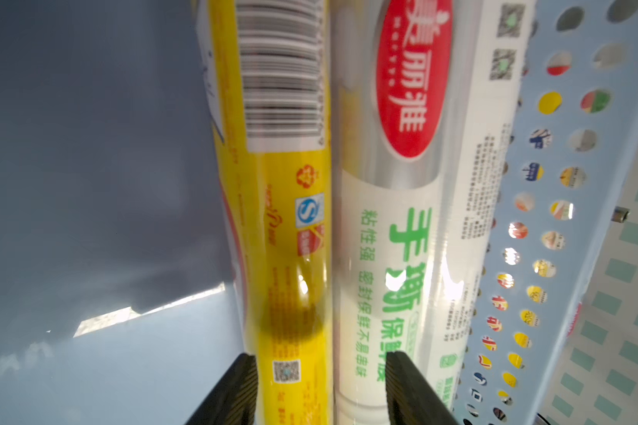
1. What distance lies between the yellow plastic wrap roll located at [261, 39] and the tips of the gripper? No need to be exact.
About 4 in.
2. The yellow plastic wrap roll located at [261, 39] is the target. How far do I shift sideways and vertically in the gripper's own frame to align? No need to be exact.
1 in left; 4 in up.
